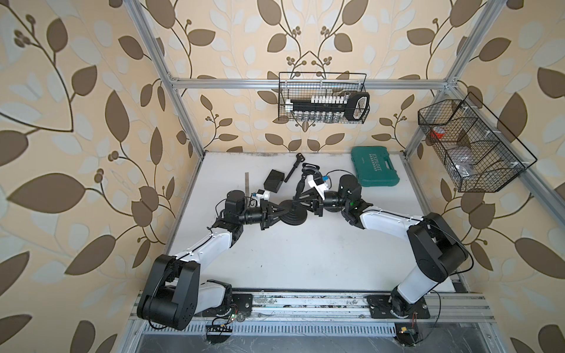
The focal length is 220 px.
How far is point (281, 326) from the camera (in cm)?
72.0
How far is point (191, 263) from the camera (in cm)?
46.5
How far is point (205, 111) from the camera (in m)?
1.056
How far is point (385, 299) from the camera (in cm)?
76.3
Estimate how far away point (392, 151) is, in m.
1.243
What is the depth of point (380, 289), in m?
0.788
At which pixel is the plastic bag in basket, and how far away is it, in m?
(464, 161), 0.754 m
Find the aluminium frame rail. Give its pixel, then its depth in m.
(264, 304), 0.766 m
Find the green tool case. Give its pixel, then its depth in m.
(373, 164), 1.107 m
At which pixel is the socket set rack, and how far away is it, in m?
(355, 106), 0.854 m
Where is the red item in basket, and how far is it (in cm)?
(437, 131), 89.2 cm
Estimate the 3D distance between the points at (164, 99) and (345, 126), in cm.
86.3
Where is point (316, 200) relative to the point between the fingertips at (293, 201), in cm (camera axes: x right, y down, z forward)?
7.8, -0.8, -3.9
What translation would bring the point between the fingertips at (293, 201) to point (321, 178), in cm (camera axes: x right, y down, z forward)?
9.1, -8.2, -6.8
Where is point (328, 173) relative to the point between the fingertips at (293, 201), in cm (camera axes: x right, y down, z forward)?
11.2, -9.8, -7.1
